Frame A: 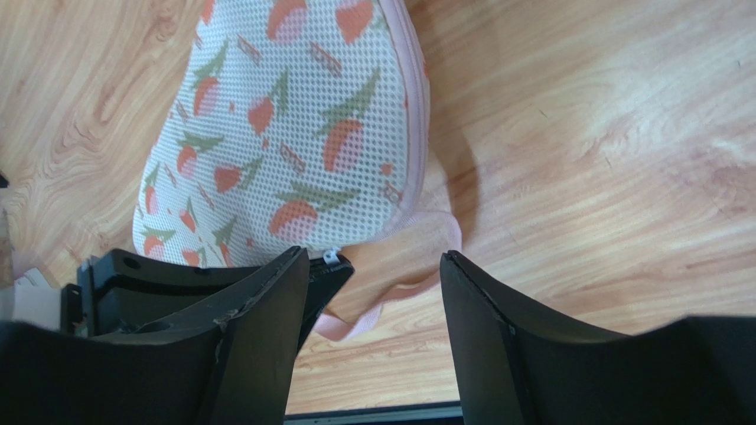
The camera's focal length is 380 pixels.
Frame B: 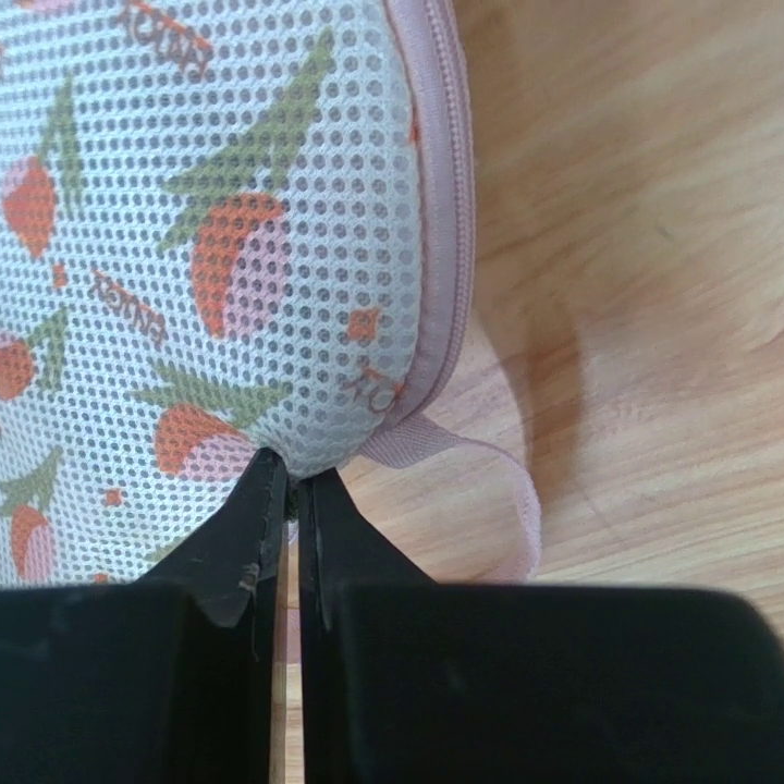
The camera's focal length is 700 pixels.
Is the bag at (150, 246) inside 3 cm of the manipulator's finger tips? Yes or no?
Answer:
No.
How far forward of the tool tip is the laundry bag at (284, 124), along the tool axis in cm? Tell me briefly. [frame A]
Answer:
Looks like 7.9 cm.
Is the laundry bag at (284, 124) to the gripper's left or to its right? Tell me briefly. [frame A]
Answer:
From what I can see, left.
